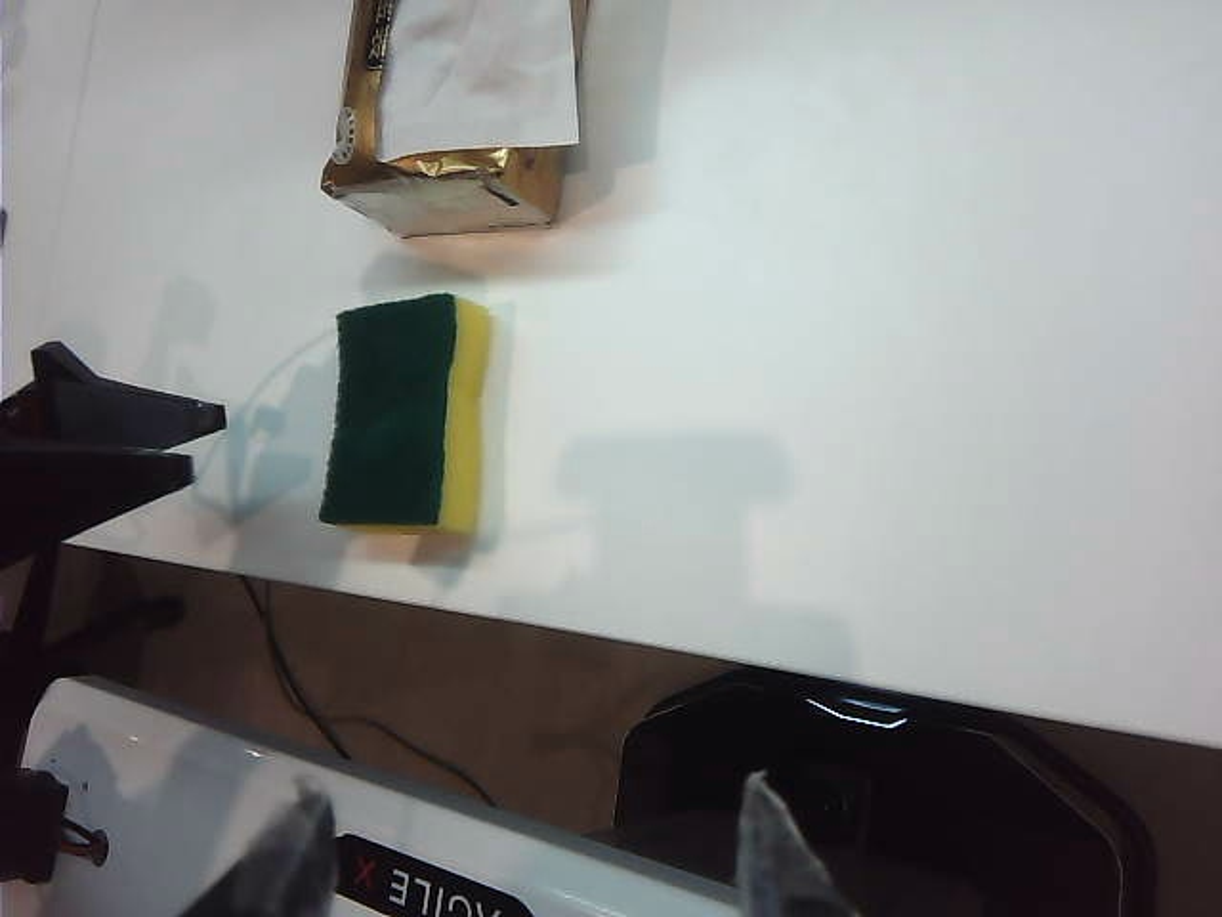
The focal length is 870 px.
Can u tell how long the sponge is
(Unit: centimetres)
10.3

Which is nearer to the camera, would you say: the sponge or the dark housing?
sponge

